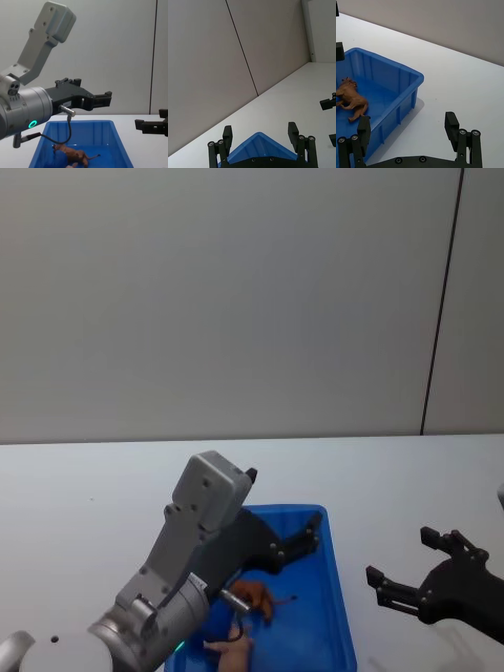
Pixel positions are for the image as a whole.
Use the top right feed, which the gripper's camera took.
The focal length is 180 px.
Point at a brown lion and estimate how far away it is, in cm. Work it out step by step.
Position in the image: (351, 96)
Endpoints: (338, 87), (364, 113)
Span in the image = sqrt((364 - 338)**2 + (113 - 87)**2) = 37 px
Actual span ~ 7.0 cm
Depth = focal length * actual span / span in the image = 180 * 7.0 / 37 = 34.1 cm
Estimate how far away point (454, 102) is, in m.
0.371
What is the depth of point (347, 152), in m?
0.134
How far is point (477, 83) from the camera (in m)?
0.422
